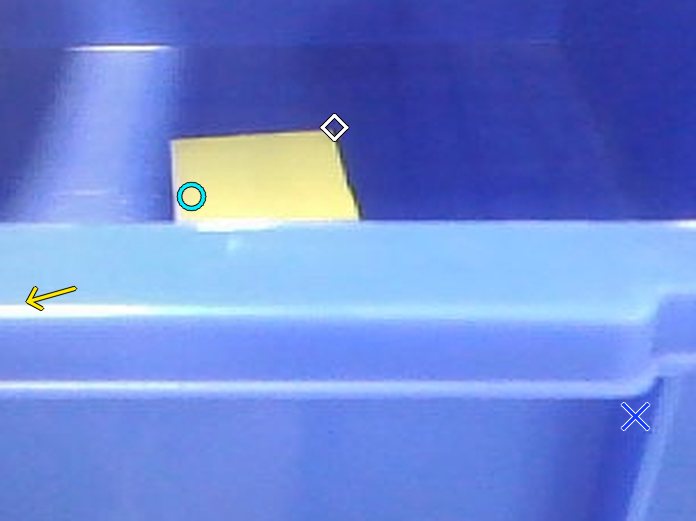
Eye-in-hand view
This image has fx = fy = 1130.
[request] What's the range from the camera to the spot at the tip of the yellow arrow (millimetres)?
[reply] 157 mm
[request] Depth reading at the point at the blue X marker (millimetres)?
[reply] 179 mm
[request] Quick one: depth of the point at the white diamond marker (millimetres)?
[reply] 541 mm
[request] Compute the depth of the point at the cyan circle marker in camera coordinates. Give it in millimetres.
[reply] 393 mm
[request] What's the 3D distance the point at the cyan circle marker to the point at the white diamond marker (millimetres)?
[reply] 161 mm
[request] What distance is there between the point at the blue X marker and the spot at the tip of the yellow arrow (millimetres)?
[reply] 93 mm
